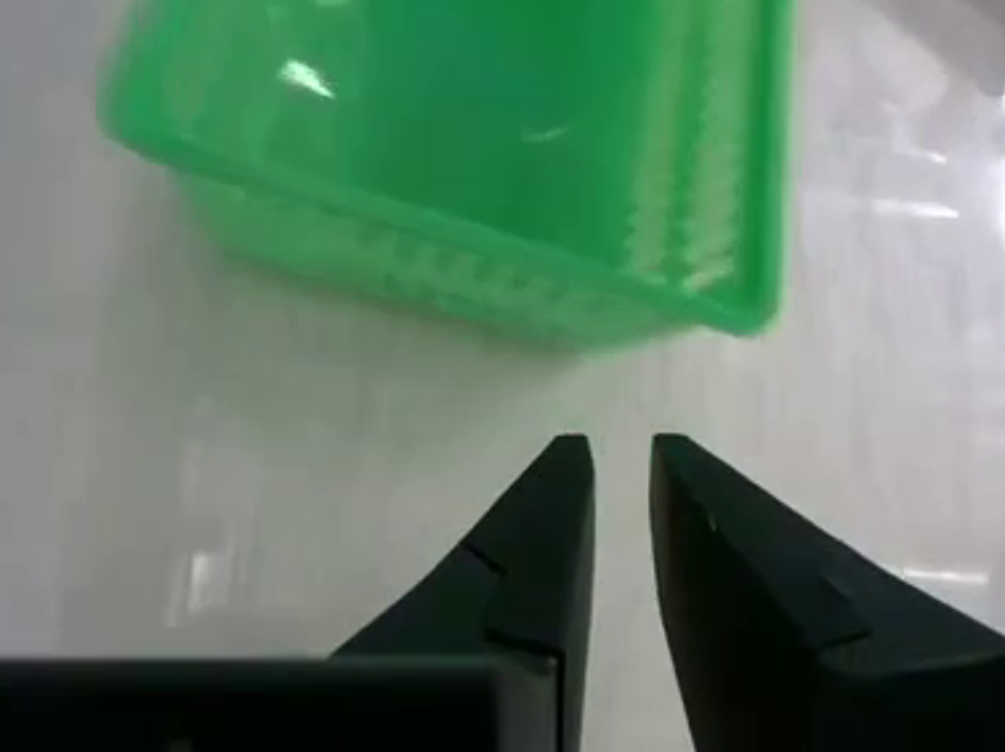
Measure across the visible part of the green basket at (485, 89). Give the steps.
Actual size: about 12.2 cm
Edge pixels: (99, 103), (785, 103)
Size in the image = 785 - 99 = 686 px
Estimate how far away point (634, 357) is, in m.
0.213
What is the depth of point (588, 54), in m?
0.240
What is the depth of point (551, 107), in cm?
23.0
